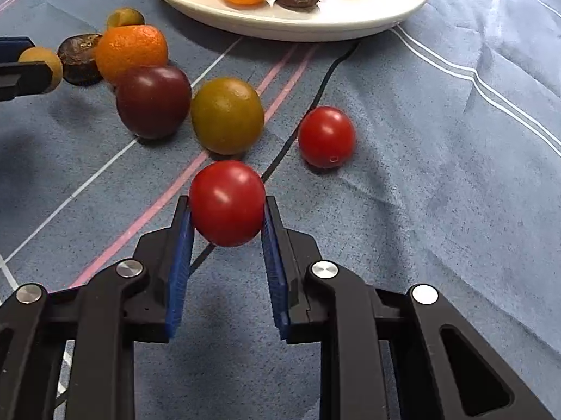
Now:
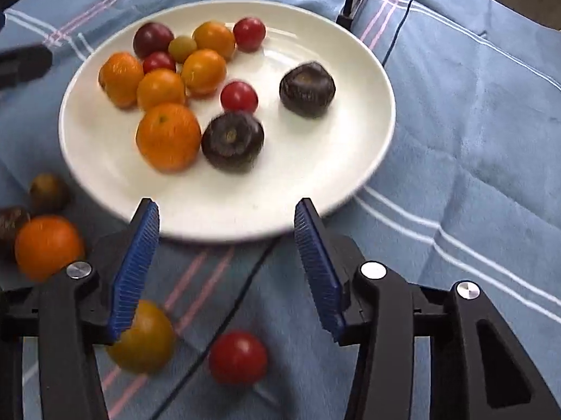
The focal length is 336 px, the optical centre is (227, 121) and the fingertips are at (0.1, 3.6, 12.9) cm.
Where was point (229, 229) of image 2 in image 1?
[311, 25]
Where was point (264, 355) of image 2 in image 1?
[351, 131]
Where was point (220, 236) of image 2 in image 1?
[303, 29]
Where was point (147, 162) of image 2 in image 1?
[222, 2]
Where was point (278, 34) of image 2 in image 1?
out of view
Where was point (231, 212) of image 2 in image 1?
[308, 21]
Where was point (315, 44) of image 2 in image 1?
out of view
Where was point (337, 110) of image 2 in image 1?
out of view
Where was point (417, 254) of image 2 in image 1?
[461, 86]
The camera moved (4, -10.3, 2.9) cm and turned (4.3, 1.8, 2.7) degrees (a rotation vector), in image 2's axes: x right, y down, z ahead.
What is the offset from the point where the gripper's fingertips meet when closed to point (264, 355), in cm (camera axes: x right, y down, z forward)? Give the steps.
In image 1: (351, 131)
Lens distortion: too large to triangulate
Depth ≈ 13.4 cm
Right of the camera ≈ 1.8 cm
Down from the camera ≈ 11.4 cm
From the fingertips = (right, down, depth) − fingertips = (1.8, 11.4, 13.4) − (0.1, 3.6, 12.9) = (1.7, 7.8, 0.5) cm
Between the fingers? no
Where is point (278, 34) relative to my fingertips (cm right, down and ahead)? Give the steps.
In image 1: out of view, so can't triangulate
Depth ≈ 31.9 cm
Right of the camera ≈ 4.9 cm
Down from the camera ≈ -8.6 cm
From the fingertips = (right, down, depth) − fingertips = (4.9, -8.6, 31.9) − (0.1, 3.6, 12.9) = (4.8, -12.2, 19.0) cm
Between the fingers? no
